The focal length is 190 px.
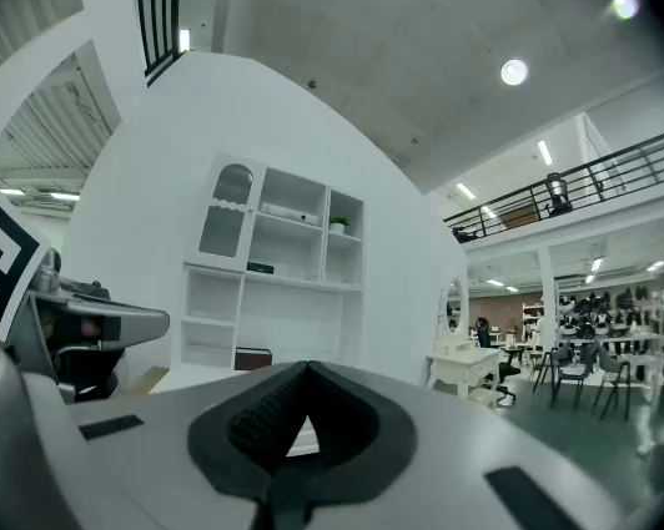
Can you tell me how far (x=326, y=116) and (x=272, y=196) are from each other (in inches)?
47.38

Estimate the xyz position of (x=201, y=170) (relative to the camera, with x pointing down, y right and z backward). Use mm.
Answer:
(-640, -841, -998)

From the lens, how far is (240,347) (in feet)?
3.12

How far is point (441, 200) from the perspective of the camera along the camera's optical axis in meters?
4.47

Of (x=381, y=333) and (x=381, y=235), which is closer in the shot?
(x=381, y=333)

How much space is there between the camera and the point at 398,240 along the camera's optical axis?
1714 mm

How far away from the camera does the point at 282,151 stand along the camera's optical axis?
4.259 ft

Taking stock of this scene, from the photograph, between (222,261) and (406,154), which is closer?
(222,261)

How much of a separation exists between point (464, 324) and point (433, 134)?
397.2 cm

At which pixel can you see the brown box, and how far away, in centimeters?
(251, 359), 85.9 centimeters

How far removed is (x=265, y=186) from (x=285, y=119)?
0.81 metres

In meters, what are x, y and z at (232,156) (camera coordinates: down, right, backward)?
(-0.621, -0.543, -0.894)

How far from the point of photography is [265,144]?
124.3cm

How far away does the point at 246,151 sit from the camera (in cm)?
116.1

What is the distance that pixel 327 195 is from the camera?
1.15 meters

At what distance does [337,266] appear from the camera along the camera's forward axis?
1368 mm

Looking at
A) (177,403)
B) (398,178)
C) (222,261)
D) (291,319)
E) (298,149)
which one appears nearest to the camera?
(177,403)

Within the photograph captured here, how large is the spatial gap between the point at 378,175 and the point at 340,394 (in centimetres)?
201.4
